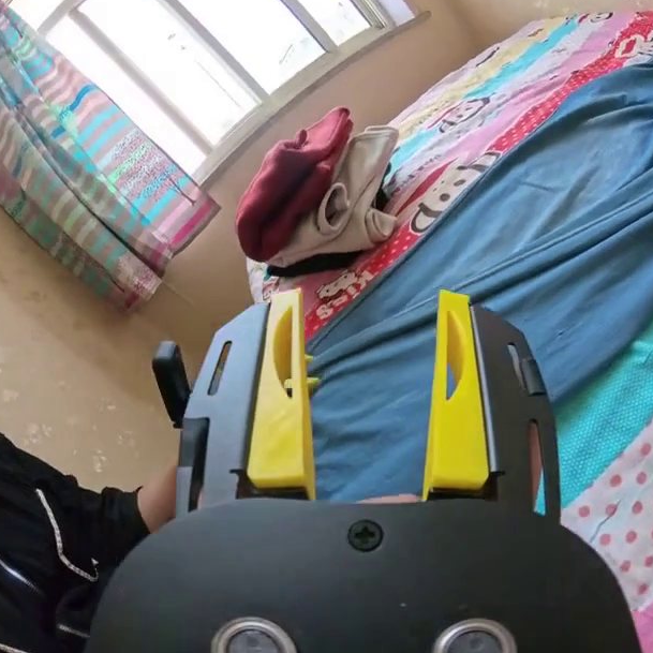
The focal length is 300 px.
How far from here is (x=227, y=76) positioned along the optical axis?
121.3 cm

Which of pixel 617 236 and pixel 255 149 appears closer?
pixel 617 236

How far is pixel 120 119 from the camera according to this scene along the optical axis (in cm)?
95.0

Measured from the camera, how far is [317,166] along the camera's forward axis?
0.451m

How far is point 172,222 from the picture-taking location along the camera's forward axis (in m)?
1.224

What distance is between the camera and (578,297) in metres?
0.233

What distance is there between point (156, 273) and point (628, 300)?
146.2 cm

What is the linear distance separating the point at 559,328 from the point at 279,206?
0.457m

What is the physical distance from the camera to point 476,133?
0.531 m

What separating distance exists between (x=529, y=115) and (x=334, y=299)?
554 millimetres

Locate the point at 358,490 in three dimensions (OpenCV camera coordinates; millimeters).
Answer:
(29, 170, 287)

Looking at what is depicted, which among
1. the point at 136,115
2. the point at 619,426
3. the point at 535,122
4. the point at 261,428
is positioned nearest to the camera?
the point at 261,428

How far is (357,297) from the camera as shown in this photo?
0.466 meters

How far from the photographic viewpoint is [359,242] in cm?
52.4

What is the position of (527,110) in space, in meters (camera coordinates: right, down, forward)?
(0.411, -0.453, 0.439)

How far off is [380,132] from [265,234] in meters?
0.334

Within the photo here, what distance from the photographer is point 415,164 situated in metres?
0.615

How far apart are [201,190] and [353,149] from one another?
954 mm

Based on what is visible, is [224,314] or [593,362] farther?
[224,314]

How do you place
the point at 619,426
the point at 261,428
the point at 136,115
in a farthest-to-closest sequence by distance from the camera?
the point at 136,115
the point at 619,426
the point at 261,428

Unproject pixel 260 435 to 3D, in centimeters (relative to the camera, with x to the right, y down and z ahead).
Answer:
(-1.7, 2.7, 7.2)

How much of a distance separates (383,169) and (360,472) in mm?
546

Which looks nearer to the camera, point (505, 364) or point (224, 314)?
point (505, 364)
